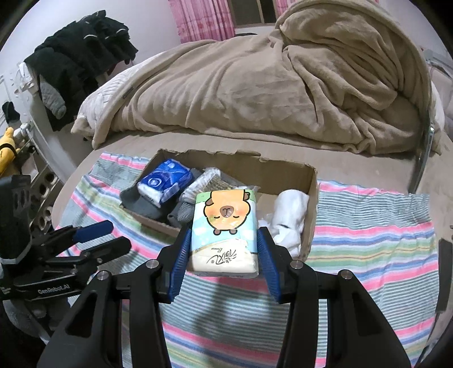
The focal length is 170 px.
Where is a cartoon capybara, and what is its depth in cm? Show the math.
Location: (227, 209)
Endpoints: (204, 213), (250, 211)
Apparent size = √((250 - 204)² + (213 - 211)²) = 46 px
Real size ≈ 3.2 cm
Distance from the camera = focal length × real size / apparent size = 170 × 3.2 / 46 = 11.8 cm
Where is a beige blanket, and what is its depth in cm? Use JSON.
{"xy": [337, 77], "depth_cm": 25.2}
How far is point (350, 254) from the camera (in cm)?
16.8
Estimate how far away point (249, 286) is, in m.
0.181
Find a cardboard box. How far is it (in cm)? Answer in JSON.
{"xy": [276, 177], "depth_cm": 23.3}
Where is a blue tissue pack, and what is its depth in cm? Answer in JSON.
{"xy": [170, 177], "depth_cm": 24.6}
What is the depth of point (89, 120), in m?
0.505
